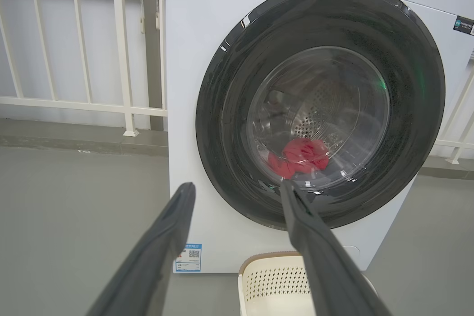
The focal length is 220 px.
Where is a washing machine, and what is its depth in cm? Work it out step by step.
Location: (314, 73)
Edges: (168, 132), (437, 132)
Apparent size = 437 - 168 = 269 px
True size ≈ 50.5 cm
Depth = focal length * true size / apparent size = 220 * 50.5 / 269 = 41.3 cm
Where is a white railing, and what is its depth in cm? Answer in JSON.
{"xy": [125, 109], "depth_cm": 111.1}
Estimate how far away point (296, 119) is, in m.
0.511
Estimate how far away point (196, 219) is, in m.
0.496
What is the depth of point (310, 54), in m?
0.389
